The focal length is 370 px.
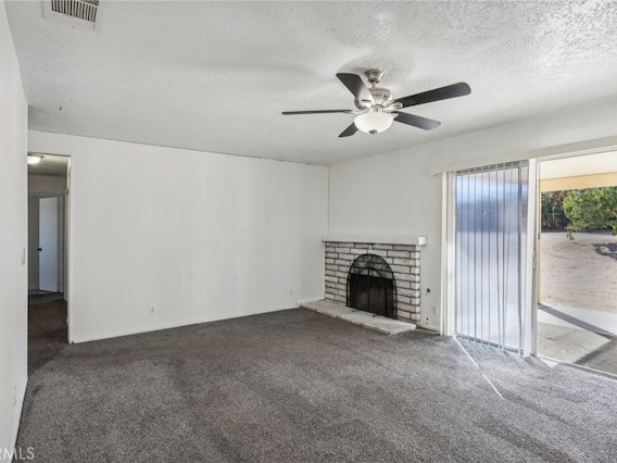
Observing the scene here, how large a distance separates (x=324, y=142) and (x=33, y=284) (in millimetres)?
6955

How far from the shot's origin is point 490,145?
3998 millimetres

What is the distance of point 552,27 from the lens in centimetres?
200

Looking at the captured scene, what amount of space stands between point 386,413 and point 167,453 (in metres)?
1.42

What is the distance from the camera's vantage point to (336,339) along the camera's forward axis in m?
4.29

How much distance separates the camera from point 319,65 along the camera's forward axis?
2463mm

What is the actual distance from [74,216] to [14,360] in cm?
238

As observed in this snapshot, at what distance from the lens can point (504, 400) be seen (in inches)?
107

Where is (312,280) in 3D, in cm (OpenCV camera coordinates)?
(7, 84, 625)

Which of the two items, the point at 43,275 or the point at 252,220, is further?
the point at 43,275

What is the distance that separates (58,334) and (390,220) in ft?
15.0

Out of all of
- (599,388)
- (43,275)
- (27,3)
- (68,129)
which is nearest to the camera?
(27,3)

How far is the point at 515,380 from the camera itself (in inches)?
121

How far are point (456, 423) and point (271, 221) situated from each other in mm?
3997

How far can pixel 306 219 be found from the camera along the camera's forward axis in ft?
20.4

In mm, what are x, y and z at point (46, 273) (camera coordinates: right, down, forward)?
(-5331, 851, 7624)

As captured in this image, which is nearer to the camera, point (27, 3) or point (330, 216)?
point (27, 3)

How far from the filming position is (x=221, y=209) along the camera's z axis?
5.32 m

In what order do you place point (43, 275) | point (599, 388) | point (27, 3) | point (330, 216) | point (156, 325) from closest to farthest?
1. point (27, 3)
2. point (599, 388)
3. point (156, 325)
4. point (330, 216)
5. point (43, 275)

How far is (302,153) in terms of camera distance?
5.35m

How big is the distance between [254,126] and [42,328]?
12.7 ft

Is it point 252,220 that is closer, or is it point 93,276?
point 93,276

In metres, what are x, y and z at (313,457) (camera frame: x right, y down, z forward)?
(0.03, 1.29, 2.09)
